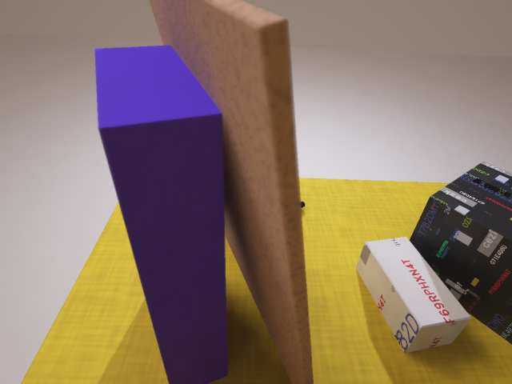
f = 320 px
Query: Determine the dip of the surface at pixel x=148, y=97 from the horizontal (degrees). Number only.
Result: 0
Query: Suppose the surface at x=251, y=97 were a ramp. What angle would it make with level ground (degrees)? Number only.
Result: 78
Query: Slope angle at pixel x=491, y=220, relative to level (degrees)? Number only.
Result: 0
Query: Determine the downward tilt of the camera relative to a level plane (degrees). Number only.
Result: 37
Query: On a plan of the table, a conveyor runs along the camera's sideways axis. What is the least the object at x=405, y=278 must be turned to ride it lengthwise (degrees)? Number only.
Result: 78
